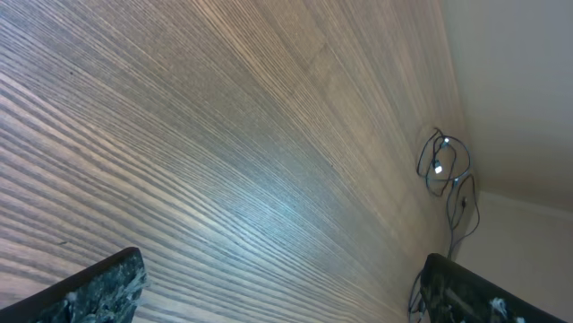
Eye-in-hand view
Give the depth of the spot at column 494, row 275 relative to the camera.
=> 894 mm
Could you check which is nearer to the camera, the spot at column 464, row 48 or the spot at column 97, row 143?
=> The spot at column 97, row 143
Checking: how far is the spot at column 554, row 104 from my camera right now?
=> 591 mm
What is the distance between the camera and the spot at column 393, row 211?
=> 554 mm
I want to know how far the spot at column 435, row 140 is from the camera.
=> 629 mm
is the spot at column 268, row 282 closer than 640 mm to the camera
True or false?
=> True
